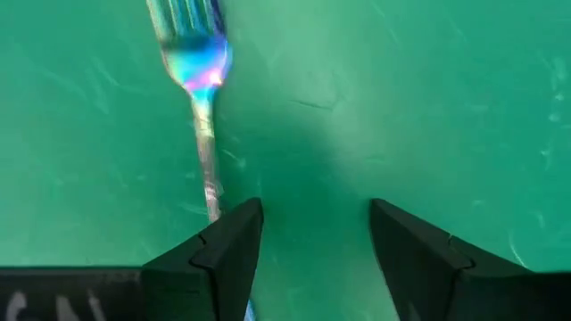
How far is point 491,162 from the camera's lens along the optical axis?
11.0cm

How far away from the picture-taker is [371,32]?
0.352 feet

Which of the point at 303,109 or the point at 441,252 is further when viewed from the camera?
the point at 303,109

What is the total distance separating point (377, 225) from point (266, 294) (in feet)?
0.170

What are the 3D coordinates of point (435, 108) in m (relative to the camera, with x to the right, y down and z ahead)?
(0.057, -0.021, 0.109)

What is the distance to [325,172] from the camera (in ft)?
0.358

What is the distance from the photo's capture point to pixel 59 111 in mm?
106

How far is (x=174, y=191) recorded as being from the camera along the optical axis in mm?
109

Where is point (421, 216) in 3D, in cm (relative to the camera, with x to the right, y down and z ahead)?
(5.2, 2.1, 11.1)

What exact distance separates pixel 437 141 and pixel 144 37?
118 millimetres

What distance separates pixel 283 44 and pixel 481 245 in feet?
0.358

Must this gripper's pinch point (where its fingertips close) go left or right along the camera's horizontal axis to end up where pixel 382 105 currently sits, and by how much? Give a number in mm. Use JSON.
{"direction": "right", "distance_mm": 25}

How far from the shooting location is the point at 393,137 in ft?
0.359

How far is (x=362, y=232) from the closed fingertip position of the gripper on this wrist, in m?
0.020

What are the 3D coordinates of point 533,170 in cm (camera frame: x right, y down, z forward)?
(9.6, 0.3, 11.0)

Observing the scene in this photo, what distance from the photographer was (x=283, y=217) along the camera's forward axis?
4.31 inches

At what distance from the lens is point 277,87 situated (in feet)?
0.353

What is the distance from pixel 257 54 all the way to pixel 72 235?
0.327ft

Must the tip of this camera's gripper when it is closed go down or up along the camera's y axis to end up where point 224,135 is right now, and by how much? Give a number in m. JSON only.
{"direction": "up", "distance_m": 0.029}

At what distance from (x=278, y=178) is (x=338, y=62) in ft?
0.162

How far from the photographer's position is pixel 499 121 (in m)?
0.109

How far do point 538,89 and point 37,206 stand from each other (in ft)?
0.650

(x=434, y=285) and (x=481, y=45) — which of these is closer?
(x=434, y=285)

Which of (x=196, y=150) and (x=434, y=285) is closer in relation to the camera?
(x=434, y=285)

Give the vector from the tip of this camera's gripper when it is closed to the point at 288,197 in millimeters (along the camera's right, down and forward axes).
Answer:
(-10, -5, 0)
